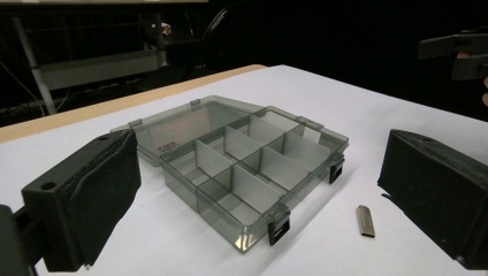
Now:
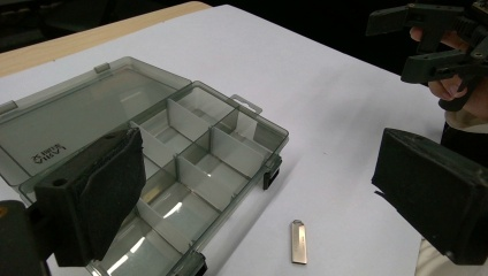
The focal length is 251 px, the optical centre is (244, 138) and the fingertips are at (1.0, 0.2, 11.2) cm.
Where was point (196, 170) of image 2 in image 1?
[279, 156]
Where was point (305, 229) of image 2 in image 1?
[371, 212]
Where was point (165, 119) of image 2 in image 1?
[245, 131]
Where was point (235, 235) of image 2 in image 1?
[308, 212]
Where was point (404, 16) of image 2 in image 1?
[450, 43]
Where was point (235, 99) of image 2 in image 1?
[300, 119]
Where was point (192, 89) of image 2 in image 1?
[266, 112]
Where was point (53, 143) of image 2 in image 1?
[170, 141]
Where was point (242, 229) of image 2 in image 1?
[314, 209]
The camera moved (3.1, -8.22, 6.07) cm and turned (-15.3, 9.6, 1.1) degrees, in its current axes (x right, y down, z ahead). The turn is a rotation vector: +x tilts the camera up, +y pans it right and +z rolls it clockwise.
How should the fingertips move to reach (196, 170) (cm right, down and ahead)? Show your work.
Match in image 1: (279, 156)
Lens distortion: small
Corrected for the turn = (279, 156) rotated by (15.3, -9.6, -1.1) degrees = (236, 88)
Disparity in y = 88 − 170 = -82 px
Pixels from centre = 88 − 138 = -50 px
Depth = (focal length × move down − pixels from centre × move ahead) / disparity = (251 × (-8.22) − (-50) × 6.07) / (-82) = (-2063.22 − (-303.5)) / (-82) = -1759.72 / (-82) = 21.5 cm
Right of the camera = (x − centre x) × depth / focal length = (196 − 244) × 21.5 / 251 = -4.1 cm
Down from the camera = (y − centre y) × depth / focal length = (170 − 138) × 21.5 / 251 = 2.7 cm
From the fingertips = (right, down, depth) − fingertips = (-4.1, 2.7, 21.5) − (1.0, 0.2, 11.2) = (-5.1, 2.5, 10.3) cm
Between the fingers? no
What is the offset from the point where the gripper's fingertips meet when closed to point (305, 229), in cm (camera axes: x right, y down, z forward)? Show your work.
Match in image 1: (371, 212)
Lens distortion: small
Corrected for the turn = (371, 212) rotated by (15.3, -9.6, -1.1) degrees = (319, 139)
Disparity in y = 139 − 229 = -90 px
Pixels from centre = 139 − 138 = 1 px
Depth = (focal length × move down − pixels from centre × move ahead) / disparity = (251 × (-8.22) − 1 × 6.07) / (-90) = (-2063.22 − 6.07) / (-90) = -2069.29 / (-90) = 23.0 cm
Right of the camera = (x − centre x) × depth / focal length = (305 − 244) × 23.0 / 251 = 5.6 cm
Down from the camera = (y − centre y) × depth / focal length = (229 − 138) × 23.0 / 251 = 8.3 cm
From the fingertips = (right, down, depth) − fingertips = (5.6, 8.3, 23.0) − (1.0, 0.2, 11.2) = (4.6, 8.1, 11.8) cm
Between the fingers? no
